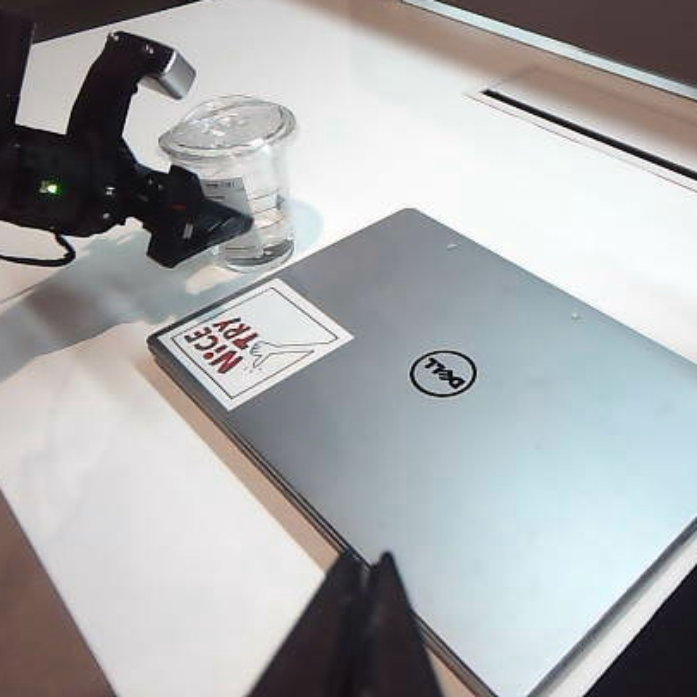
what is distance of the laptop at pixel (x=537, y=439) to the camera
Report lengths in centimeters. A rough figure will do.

43 cm.

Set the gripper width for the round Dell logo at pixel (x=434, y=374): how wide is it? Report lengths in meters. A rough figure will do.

0.04 m.

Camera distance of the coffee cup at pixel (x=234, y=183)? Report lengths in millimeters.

538 mm.

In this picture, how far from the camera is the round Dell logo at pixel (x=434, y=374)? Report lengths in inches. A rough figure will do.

19 in.

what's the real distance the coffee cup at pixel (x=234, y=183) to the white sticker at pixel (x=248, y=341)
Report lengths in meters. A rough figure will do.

0.11 m.

